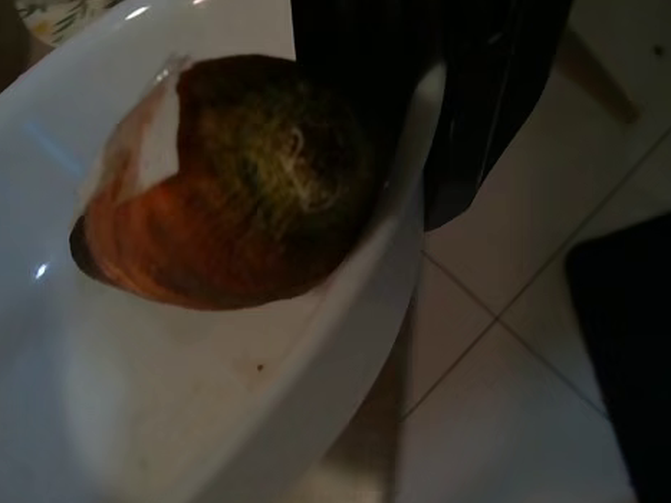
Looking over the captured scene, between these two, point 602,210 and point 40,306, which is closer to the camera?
point 40,306

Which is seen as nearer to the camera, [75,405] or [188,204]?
[188,204]

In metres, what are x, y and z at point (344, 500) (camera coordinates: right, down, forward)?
(0.003, 0.078, 0.176)

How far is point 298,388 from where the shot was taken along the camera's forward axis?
0.064 m

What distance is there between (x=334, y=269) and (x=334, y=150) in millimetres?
14

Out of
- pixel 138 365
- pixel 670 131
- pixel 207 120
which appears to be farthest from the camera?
pixel 670 131

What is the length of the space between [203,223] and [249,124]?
0.039 feet

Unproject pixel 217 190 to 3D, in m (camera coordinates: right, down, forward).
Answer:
(-0.013, -0.007, 0.063)

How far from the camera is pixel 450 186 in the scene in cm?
8.1

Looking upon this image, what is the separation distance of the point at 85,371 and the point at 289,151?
4.41 inches

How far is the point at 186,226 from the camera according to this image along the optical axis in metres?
0.065

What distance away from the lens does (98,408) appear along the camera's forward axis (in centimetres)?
14.3

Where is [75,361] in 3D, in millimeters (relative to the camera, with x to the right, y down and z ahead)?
(-69, 29, 151)

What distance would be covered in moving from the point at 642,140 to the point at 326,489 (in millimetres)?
948

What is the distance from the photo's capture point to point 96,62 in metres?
0.157

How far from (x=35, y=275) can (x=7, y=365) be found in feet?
0.090

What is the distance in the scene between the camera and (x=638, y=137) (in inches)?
37.04

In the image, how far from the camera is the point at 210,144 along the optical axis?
63 mm

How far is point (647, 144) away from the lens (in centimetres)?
95.1

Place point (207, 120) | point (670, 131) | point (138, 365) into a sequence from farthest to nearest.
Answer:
point (670, 131) → point (138, 365) → point (207, 120)

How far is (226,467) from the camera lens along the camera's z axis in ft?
0.206

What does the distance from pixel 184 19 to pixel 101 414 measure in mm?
102
